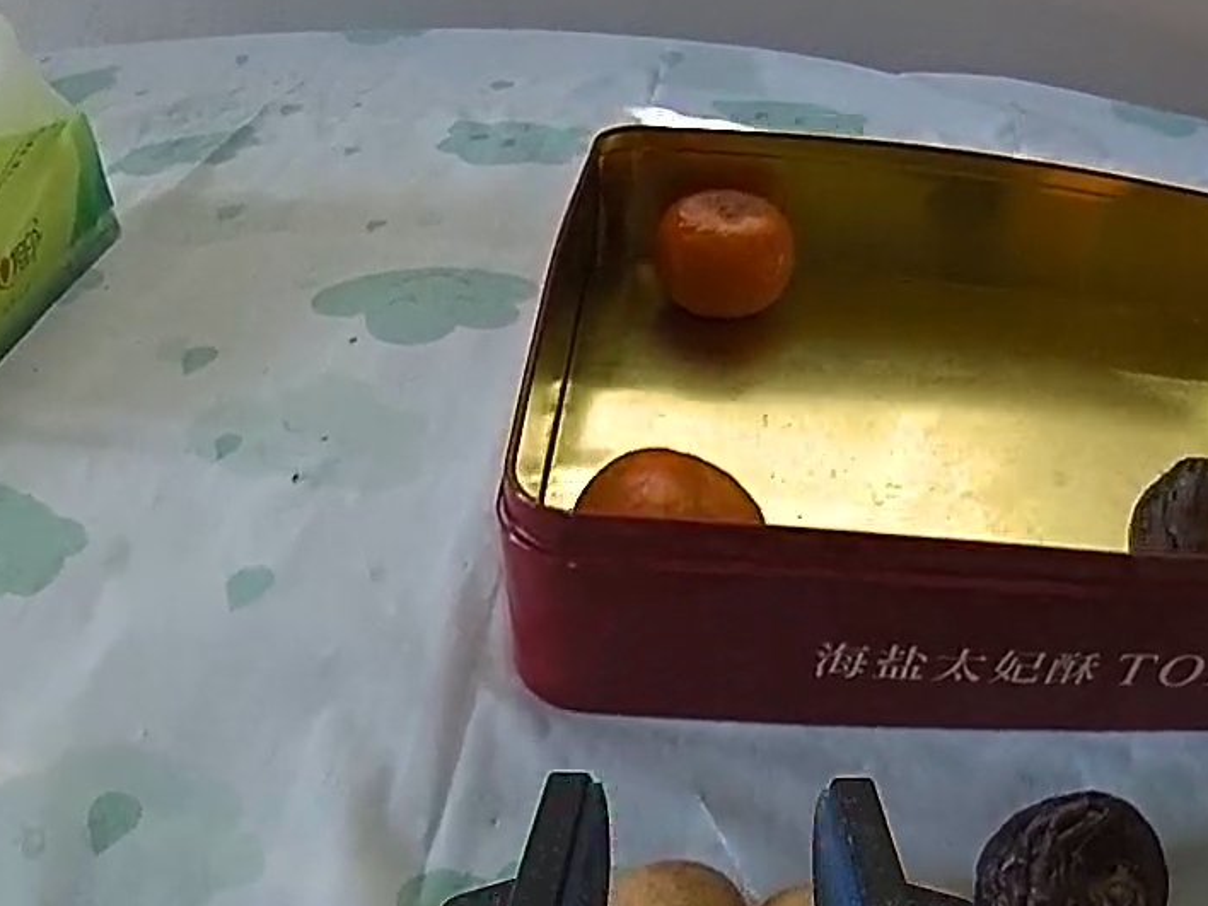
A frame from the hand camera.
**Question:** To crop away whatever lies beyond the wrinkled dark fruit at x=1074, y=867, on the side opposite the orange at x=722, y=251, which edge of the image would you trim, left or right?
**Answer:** Right

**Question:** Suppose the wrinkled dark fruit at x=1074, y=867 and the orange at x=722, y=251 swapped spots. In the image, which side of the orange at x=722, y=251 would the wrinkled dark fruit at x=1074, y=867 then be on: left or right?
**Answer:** Left

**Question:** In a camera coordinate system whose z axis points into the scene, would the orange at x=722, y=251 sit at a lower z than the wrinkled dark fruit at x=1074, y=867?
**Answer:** No

